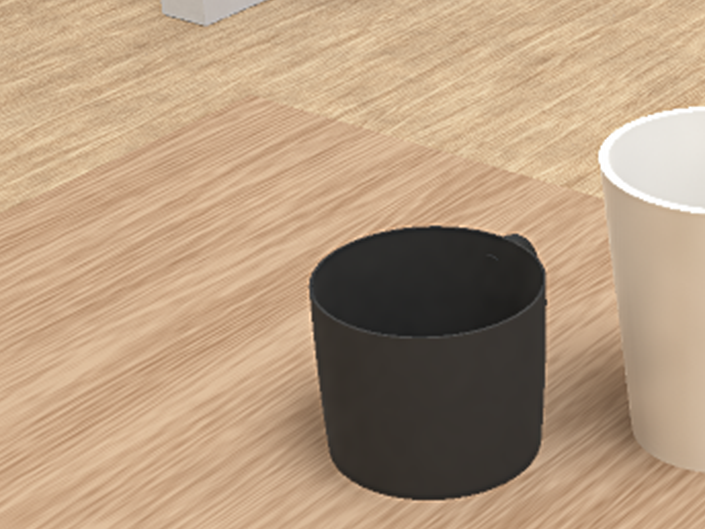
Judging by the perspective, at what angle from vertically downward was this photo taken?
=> 62°
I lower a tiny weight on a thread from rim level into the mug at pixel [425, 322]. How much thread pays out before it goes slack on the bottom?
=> 61 mm
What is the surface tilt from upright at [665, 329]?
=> 7°
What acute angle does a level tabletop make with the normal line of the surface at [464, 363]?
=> 1°
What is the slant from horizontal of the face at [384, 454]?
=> 87°
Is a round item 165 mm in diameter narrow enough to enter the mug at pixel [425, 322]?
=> no
